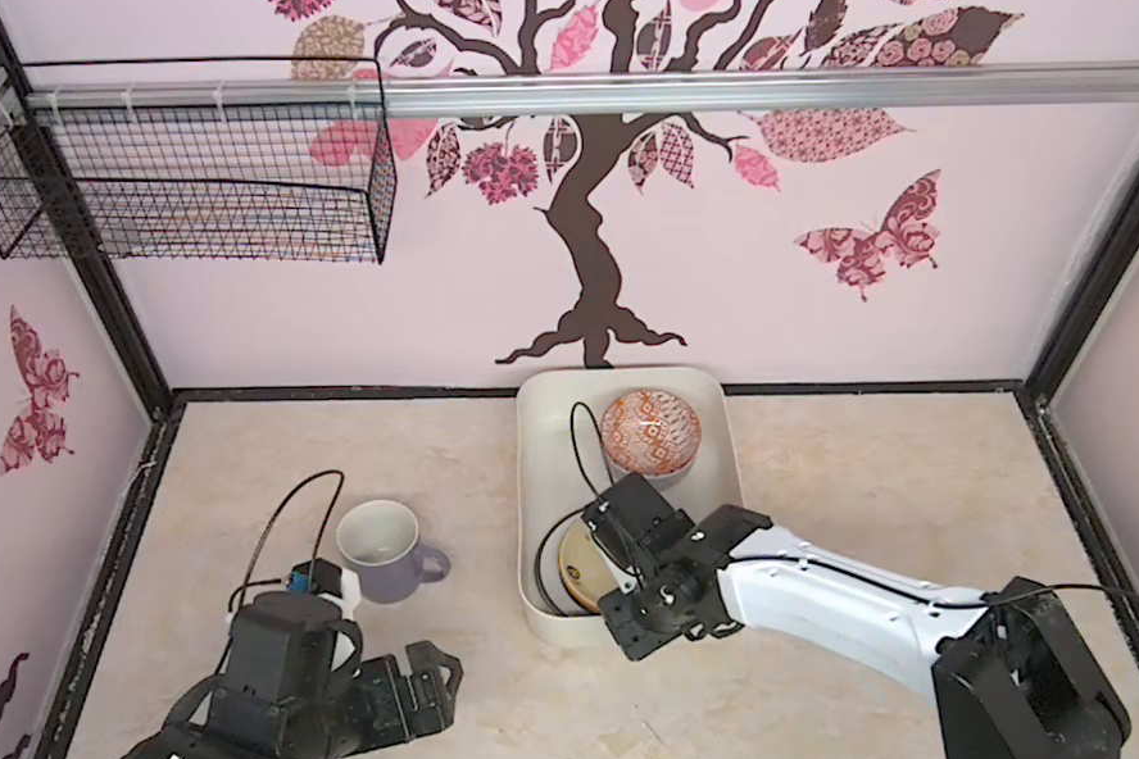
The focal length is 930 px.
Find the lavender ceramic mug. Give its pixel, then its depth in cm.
(381, 544), 105.1 cm
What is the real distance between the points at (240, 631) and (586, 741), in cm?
45.8
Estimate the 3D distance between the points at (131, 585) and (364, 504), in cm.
28.8
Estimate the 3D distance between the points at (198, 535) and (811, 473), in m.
0.748
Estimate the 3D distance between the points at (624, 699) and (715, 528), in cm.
33.1
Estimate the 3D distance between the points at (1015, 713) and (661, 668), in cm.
50.0
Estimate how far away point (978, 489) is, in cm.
114.1
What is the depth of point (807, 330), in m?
1.221
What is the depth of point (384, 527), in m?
1.003
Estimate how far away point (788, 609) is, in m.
0.624
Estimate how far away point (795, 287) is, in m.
1.178
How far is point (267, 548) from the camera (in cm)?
57.5
